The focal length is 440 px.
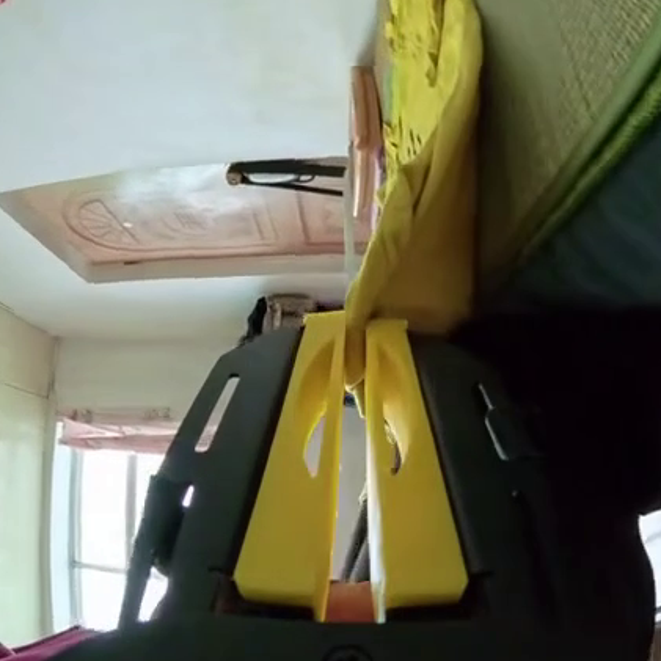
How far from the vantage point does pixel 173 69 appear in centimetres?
118.3

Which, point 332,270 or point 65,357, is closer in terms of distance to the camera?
point 332,270

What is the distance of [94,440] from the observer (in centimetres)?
325.7

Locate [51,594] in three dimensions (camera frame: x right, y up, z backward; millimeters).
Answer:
(-2443, -2265, -2984)

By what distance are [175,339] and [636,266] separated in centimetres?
353.6

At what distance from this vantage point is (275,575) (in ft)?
0.202

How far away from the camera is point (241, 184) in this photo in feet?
5.753

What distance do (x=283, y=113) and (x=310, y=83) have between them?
165 millimetres

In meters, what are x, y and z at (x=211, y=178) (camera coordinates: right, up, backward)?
(-0.532, 0.670, -1.847)

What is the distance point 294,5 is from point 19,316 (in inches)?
128.94

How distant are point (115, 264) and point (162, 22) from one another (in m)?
1.850

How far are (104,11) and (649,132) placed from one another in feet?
4.480

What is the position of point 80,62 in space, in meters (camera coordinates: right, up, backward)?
(-0.784, 0.825, -1.098)

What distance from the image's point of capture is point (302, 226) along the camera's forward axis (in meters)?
2.267

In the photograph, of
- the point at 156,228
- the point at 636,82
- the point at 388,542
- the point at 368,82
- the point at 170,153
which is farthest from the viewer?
the point at 156,228

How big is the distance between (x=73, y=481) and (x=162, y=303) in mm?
1967

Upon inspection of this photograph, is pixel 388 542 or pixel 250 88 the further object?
pixel 250 88

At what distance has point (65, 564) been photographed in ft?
10.565

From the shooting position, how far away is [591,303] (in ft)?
0.835

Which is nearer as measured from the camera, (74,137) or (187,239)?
(74,137)

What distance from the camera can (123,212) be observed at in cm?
205.7

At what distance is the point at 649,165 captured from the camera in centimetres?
14.8

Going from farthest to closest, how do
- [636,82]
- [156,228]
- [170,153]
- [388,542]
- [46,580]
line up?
[46,580] > [156,228] > [170,153] > [636,82] > [388,542]
